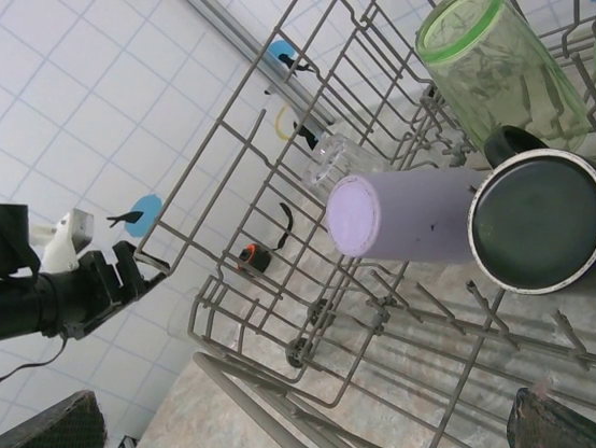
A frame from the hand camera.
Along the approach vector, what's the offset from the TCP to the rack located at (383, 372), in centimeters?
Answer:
roughly 25.1 cm
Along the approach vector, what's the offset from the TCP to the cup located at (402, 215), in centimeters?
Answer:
roughly 20.9 cm
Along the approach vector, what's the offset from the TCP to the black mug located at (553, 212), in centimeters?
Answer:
roughly 14.1 cm
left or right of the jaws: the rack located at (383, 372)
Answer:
right
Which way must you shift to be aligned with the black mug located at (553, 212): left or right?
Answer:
right
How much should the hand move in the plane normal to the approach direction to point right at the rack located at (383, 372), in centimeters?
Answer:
right: 8.0 cm and down: 20.5 cm
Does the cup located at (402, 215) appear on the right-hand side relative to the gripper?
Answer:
yes
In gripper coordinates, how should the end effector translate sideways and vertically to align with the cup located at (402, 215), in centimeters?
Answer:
right: 7.0 cm and down: 2.9 cm
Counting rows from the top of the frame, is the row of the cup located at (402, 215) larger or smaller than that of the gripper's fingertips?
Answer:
smaller
